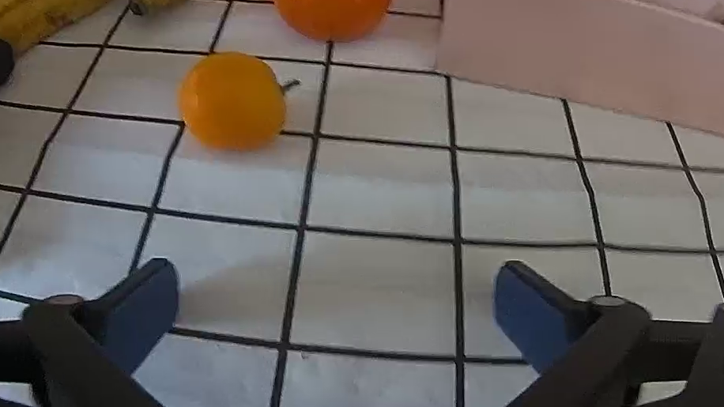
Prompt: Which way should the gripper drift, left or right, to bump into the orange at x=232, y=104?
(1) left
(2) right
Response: 1

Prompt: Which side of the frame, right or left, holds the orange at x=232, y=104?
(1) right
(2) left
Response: 2

